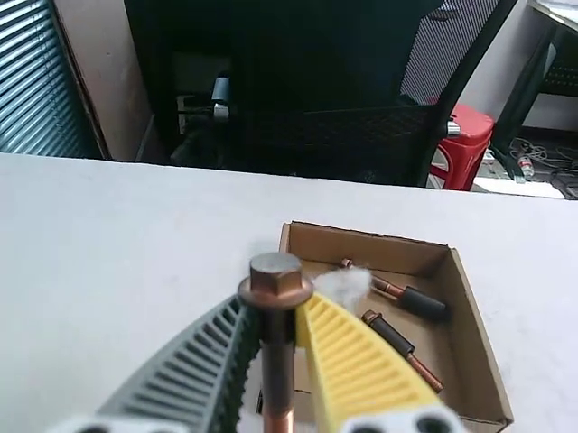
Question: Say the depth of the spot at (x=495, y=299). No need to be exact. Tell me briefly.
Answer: 36 cm or so.

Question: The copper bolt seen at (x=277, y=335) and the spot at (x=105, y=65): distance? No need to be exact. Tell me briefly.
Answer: Best guess: 156 cm.

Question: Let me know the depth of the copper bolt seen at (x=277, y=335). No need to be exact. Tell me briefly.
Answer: Maybe 12 cm.

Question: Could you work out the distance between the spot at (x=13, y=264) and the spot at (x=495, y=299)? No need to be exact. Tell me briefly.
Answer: Roughly 42 cm in a straight line.

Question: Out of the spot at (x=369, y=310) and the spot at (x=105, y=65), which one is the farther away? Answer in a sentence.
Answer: The farther one is the spot at (x=105, y=65).

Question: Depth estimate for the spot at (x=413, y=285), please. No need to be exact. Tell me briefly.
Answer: Roughly 38 cm from the viewpoint.

